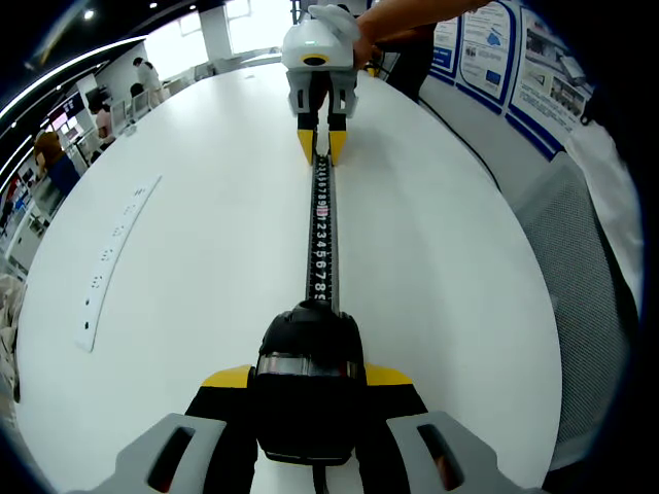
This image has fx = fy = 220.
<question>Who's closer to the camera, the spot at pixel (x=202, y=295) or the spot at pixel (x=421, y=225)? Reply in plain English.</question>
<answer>Between the spot at pixel (x=421, y=225) and the spot at pixel (x=202, y=295), the nearer to the camera turns out to be the spot at pixel (x=202, y=295).</answer>
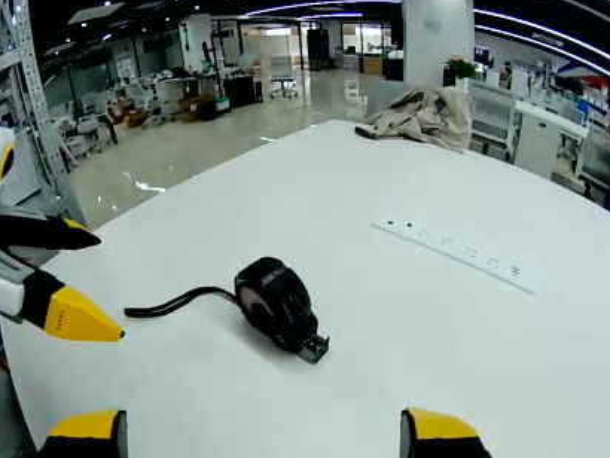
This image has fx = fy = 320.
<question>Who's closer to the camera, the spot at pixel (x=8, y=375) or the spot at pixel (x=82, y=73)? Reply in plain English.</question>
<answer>Between the spot at pixel (x=82, y=73) and the spot at pixel (x=8, y=375), the nearer to the camera turns out to be the spot at pixel (x=8, y=375).</answer>
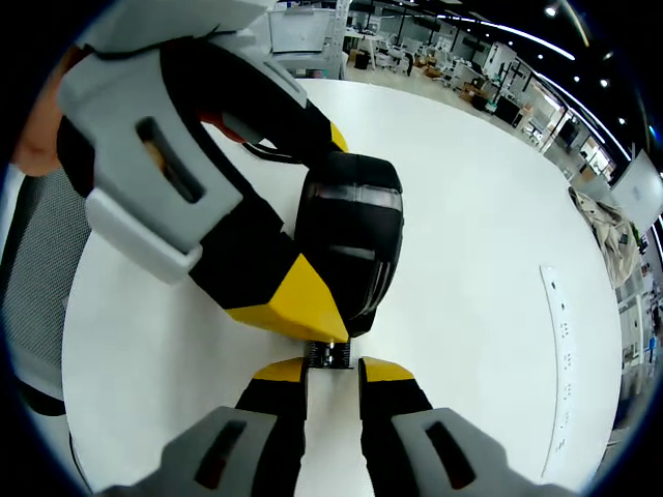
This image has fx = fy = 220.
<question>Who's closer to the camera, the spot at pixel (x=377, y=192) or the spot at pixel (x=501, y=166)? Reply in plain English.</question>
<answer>Between the spot at pixel (x=501, y=166) and the spot at pixel (x=377, y=192), the nearer to the camera turns out to be the spot at pixel (x=377, y=192).</answer>
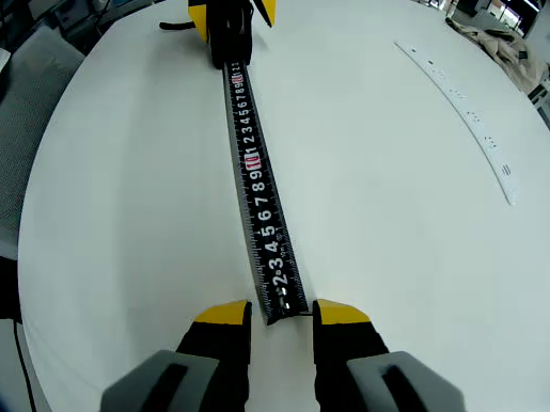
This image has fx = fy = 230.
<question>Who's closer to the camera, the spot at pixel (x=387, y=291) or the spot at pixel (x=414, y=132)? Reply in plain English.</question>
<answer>Between the spot at pixel (x=414, y=132) and the spot at pixel (x=387, y=291), the nearer to the camera turns out to be the spot at pixel (x=387, y=291).</answer>
